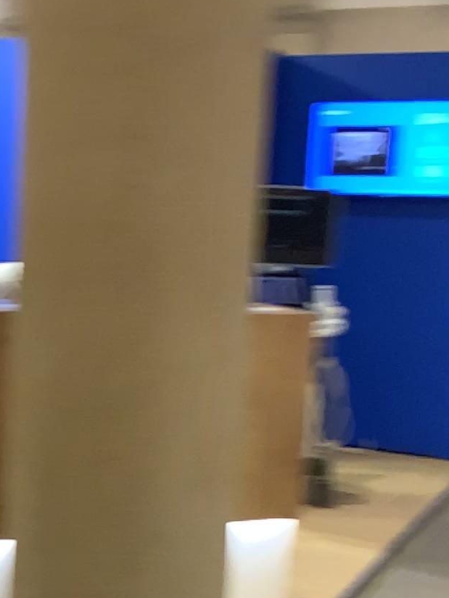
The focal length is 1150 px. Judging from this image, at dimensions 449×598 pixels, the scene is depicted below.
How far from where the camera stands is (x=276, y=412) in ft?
12.4

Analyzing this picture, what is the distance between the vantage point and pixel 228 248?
2459mm

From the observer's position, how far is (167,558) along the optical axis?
245 cm

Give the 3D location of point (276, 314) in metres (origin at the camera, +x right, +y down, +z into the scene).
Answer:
(0.17, 0.05, 3.75)

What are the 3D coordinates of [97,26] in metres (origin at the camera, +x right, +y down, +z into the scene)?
(-0.25, -0.54, 2.36)

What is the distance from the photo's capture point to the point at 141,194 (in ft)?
7.76

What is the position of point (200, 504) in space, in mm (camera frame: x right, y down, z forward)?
(-50, 446, 2494)

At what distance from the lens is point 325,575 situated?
419cm

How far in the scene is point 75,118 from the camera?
239 centimetres

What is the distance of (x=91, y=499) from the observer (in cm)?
242

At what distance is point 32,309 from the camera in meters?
2.48

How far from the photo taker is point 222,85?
240cm
